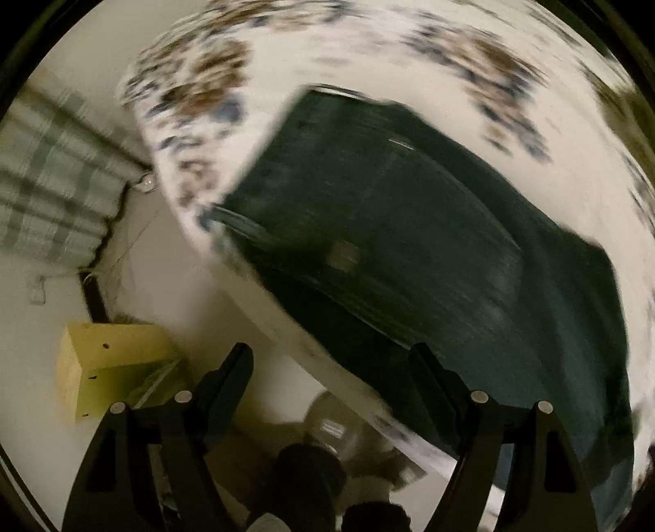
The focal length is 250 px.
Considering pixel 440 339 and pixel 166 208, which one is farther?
pixel 166 208

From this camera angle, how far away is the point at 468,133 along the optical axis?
15.1cm

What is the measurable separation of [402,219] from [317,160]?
6.6 cm

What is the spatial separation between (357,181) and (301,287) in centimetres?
7.3

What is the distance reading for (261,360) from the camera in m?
0.701

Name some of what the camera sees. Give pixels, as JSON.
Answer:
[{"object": "floral bedspread", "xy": [409, 53]}, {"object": "yellow box", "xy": [107, 364]}]

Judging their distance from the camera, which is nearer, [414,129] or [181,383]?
[414,129]

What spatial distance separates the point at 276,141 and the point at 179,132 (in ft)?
0.573

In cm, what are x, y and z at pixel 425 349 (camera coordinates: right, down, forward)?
(4.2, 3.1, 10.0)

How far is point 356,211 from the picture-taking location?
0.458 feet

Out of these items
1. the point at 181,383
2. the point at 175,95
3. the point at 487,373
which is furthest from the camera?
the point at 181,383

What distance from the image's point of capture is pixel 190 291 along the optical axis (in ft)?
2.507

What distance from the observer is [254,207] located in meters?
0.158

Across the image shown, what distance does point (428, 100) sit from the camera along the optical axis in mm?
158

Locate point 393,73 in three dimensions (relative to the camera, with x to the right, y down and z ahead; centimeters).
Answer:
(5.9, -18.8, 16.6)

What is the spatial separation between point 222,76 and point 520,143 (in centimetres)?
34.0

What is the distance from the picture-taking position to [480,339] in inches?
5.11

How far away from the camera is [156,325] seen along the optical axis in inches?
30.47
